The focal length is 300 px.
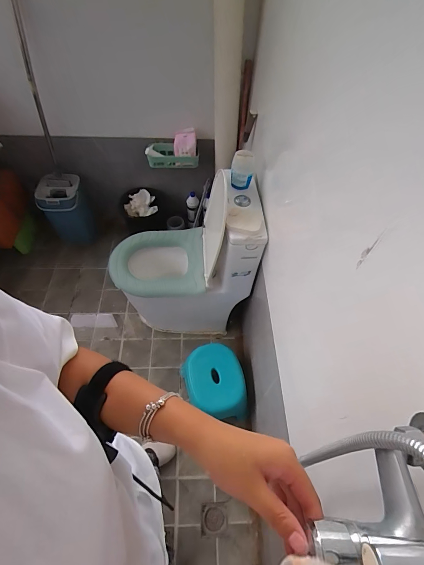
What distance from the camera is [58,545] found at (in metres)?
0.20

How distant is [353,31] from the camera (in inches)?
42.39

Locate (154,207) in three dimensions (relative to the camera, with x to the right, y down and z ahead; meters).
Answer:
(-0.335, -0.435, 1.763)

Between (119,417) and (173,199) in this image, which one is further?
(173,199)

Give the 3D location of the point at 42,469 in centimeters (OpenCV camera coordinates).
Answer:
(-11.7, 12.8, 20.9)

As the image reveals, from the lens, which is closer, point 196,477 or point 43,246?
point 196,477

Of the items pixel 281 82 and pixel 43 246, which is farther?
pixel 43 246

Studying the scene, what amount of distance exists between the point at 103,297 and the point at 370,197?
1.33m

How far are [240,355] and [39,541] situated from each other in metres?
1.48

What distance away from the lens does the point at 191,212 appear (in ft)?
6.22

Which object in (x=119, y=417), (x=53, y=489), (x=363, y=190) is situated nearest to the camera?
(x=53, y=489)

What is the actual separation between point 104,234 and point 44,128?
2.011ft

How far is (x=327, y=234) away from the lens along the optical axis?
1001mm

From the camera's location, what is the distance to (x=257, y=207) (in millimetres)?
1061

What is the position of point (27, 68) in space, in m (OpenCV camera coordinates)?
(-0.709, -0.823, 1.168)

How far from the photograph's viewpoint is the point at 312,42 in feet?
3.59

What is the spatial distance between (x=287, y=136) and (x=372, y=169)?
0.38 m

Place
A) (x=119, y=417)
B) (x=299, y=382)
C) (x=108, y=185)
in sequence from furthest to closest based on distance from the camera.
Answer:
(x=108, y=185) → (x=299, y=382) → (x=119, y=417)

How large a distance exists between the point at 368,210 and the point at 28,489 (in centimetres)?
105.1

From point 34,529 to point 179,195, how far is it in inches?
70.76

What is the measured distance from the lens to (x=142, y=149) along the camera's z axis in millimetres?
1588

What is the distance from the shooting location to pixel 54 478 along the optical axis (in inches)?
8.36

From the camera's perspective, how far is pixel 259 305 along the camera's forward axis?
4.129 feet
